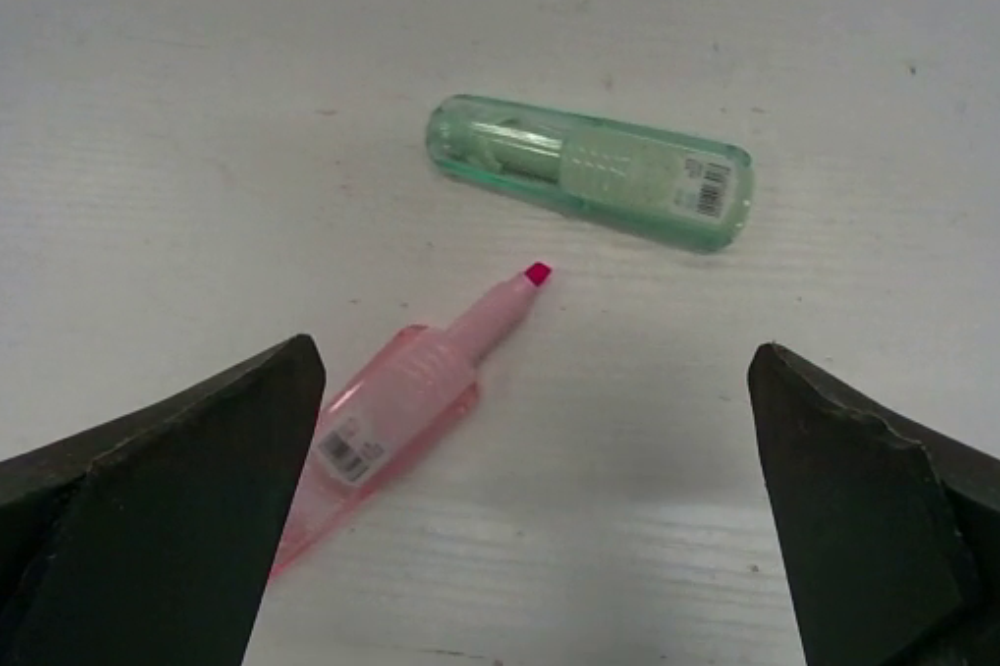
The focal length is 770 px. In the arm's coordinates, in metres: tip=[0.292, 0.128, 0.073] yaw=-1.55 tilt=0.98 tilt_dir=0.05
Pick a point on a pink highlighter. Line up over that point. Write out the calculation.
Pink highlighter: at (393, 419)
Going straight down, the gripper lands at: (554, 357)
Offset right in the picture ~ -0.039 m
Offset up in the picture ~ -0.015 m
Picture right, in the arm's axes = (cos(yaw), sin(yaw)) = (cos(-1.55), sin(-1.55)) = (0.021, -1.000)
Picture up, in the arm's axes = (-sin(yaw), cos(yaw)) = (1.000, 0.021)
Move = offset right * picture right + offset up * picture up = -0.039 * (0.021, -1.000) + (-0.015) * (1.000, 0.021) = (-0.016, 0.039) m
New position = tip + move = (0.292, 0.128) + (-0.016, 0.039) = (0.276, 0.167) m
Length of the move = sqrt((-0.016)**2 + 0.039**2) = 0.042 m
Lined up before the move (within 0.02 m)? 0.042 >= 0.02, so no
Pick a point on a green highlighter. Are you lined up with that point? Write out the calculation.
Green highlighter: at (586, 173)
Going straight down, the gripper lands at: (554, 357)
Offset right in the picture ~ 0.009 m
Offset up in the picture ~ 0.047 m
Picture right, in the arm's axes = (cos(yaw), sin(yaw)) = (cos(-1.55), sin(-1.55)) = (0.021, -1.000)
Picture up, in the arm's axes = (-sin(yaw), cos(yaw)) = (1.000, 0.021)
Move = offset right * picture right + offset up * picture up = 0.009 * (0.021, -1.000) + 0.047 * (1.000, 0.021) = (0.047, -0.008) m
New position = tip + move = (0.292, 0.128) + (0.047, -0.008) = (0.339, 0.120) m
Length of the move = sqrt(0.047**2 + (-0.008)**2) = 0.048 m
Lined up (within 0.02 m)? 0.048 >= 0.02, so no
